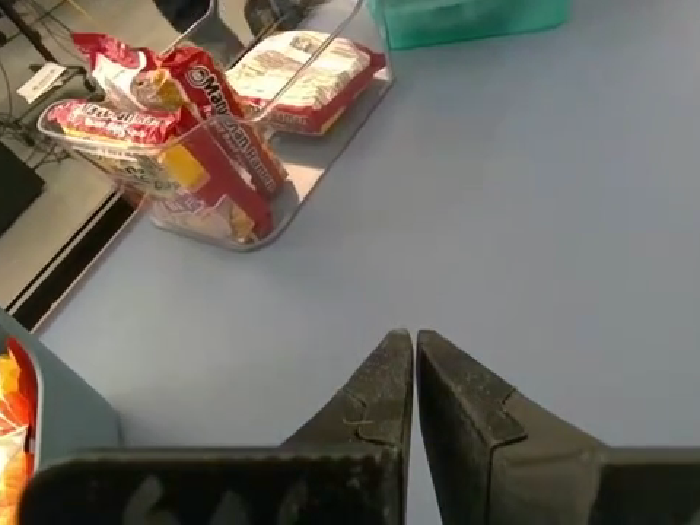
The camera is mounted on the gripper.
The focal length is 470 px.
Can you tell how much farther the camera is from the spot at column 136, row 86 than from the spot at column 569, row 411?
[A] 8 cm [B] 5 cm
[A]
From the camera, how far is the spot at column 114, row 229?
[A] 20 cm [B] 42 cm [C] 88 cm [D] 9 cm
[B]
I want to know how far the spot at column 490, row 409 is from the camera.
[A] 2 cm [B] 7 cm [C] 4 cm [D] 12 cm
[B]
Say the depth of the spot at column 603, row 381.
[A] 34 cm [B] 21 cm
[B]
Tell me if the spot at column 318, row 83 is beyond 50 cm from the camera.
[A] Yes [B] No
[B]
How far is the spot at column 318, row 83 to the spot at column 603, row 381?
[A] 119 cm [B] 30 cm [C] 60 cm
[B]
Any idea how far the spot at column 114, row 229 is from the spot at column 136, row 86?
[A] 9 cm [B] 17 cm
[B]
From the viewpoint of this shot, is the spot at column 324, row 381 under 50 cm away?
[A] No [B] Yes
[B]
